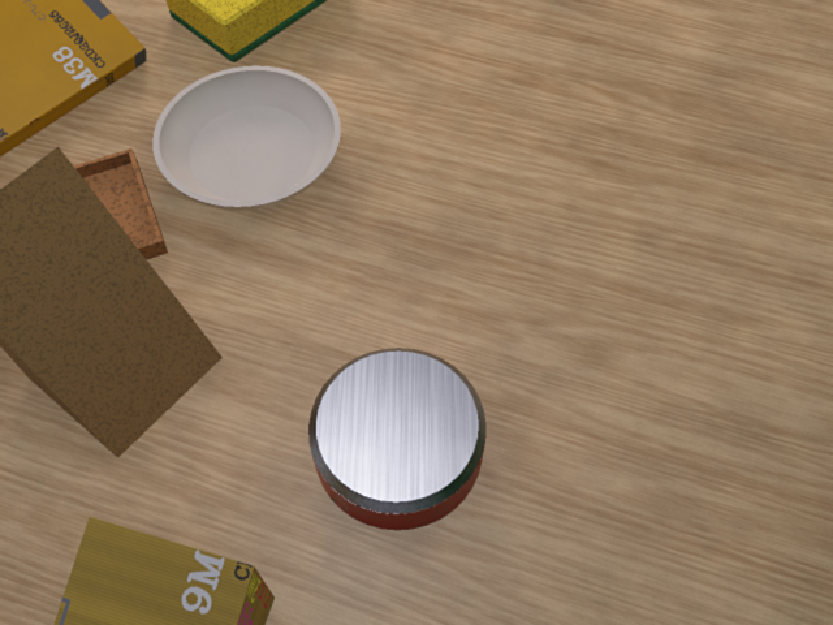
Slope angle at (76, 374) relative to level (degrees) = 59 deg
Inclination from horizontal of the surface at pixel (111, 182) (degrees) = 0 deg
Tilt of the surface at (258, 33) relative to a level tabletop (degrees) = 88 deg
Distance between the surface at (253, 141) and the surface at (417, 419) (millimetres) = 232 millimetres
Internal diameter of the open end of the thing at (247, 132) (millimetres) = 106 millimetres
